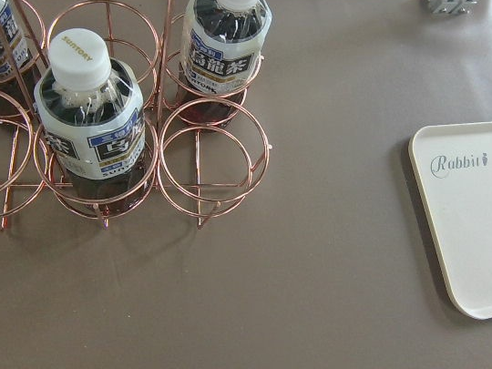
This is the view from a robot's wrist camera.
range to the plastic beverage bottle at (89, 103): 24 centimeters
